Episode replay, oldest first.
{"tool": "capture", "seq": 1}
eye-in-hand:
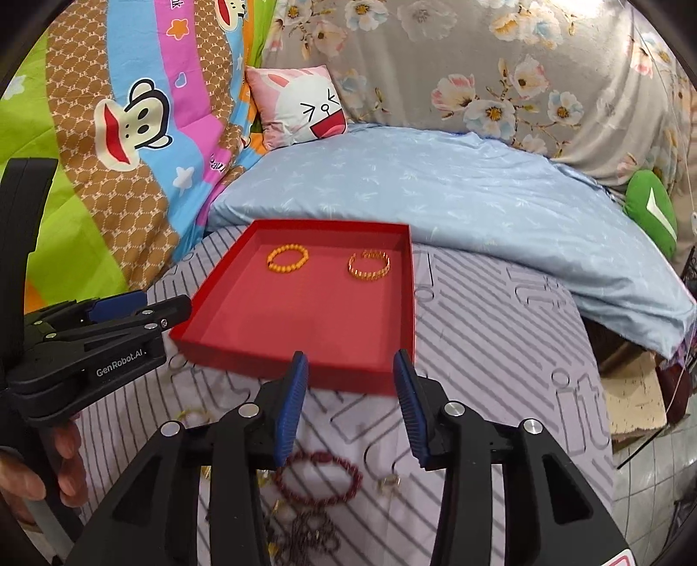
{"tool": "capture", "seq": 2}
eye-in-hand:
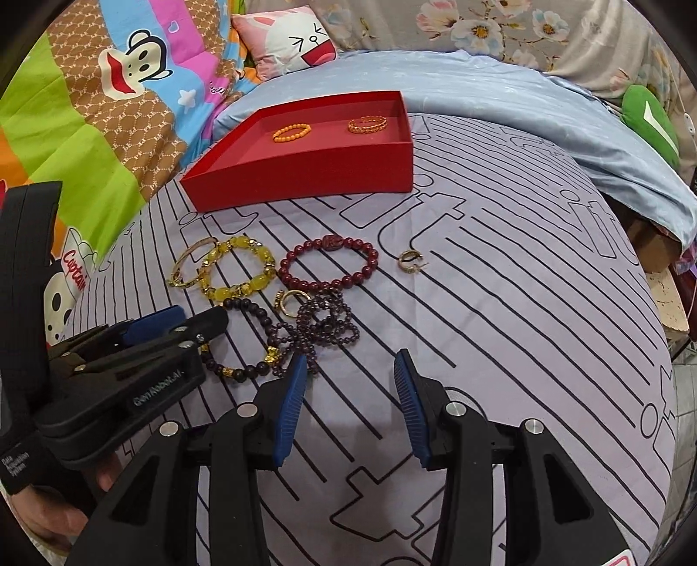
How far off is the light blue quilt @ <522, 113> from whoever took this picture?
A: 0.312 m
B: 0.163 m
A
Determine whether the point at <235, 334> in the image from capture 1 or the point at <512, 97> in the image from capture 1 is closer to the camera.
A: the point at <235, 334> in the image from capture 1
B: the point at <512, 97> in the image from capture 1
A
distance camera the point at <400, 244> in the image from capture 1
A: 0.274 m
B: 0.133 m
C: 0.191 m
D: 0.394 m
D
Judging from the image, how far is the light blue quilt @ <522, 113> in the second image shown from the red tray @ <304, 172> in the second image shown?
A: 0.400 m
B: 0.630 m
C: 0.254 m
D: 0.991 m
A
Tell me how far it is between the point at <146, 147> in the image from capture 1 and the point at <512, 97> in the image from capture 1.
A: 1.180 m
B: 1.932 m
A
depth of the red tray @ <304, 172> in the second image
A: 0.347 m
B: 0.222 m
B
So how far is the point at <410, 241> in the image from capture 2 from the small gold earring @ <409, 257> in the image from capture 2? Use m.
0.016 m
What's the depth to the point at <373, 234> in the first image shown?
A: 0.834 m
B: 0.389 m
B
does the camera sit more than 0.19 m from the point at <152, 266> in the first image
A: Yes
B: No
A
